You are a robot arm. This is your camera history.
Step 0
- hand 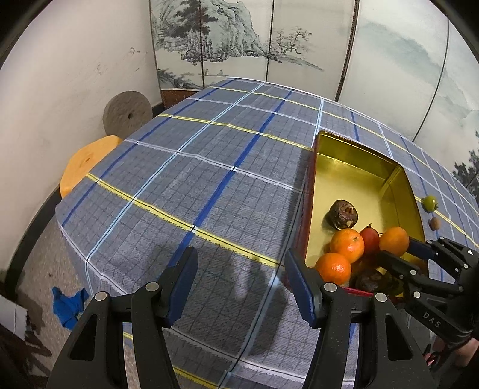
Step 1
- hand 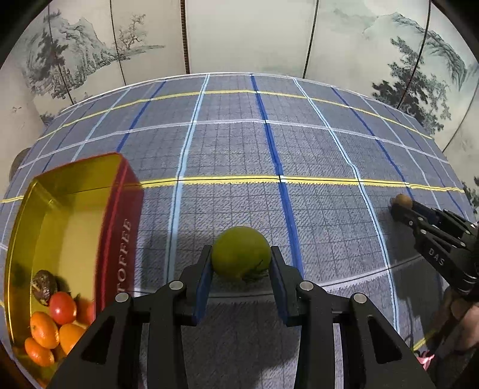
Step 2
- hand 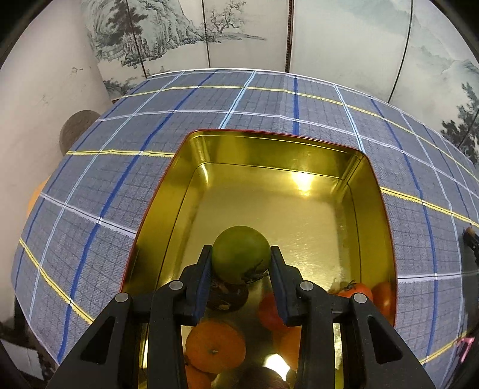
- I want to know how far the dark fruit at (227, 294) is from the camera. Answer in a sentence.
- Looking through the camera, the dark fruit at (227, 294) is about 4.3 inches away.
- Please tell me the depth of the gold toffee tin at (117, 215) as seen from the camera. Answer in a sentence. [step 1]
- From the lens, the gold toffee tin at (117, 215) is about 4.5 inches away.
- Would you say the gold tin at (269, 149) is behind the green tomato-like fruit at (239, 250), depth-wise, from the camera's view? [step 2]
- Yep.
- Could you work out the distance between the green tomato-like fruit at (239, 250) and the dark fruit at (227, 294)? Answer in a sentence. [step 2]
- Measured point to point, the green tomato-like fruit at (239, 250) and the dark fruit at (227, 294) are 1.5 inches apart.
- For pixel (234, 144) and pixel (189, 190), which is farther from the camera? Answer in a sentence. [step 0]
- Between pixel (234, 144) and pixel (189, 190), the greater distance from the camera belongs to pixel (234, 144).
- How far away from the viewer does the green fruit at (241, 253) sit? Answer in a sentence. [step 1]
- The estimated depth of the green fruit at (241, 253) from the camera is 3.7 inches.
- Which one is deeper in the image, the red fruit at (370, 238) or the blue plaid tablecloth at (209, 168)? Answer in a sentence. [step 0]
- Measured from the camera, the farther of the blue plaid tablecloth at (209, 168) and the red fruit at (370, 238) is the blue plaid tablecloth.
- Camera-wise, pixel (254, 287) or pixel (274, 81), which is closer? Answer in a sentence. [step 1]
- In the depth comparison of pixel (254, 287) and pixel (274, 81), the closer one is pixel (254, 287).
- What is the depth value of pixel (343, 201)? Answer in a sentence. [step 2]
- The camera sees pixel (343, 201) at a depth of 6.7 inches.
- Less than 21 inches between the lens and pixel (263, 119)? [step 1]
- Yep.
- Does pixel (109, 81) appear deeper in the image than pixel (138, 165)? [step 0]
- Yep.
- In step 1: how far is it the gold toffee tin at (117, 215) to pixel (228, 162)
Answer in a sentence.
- The distance separating the gold toffee tin at (117, 215) and pixel (228, 162) is roughly 4.9 inches.
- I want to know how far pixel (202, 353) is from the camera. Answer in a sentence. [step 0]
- From where the picture was taken, pixel (202, 353) is about 4.8 inches away.
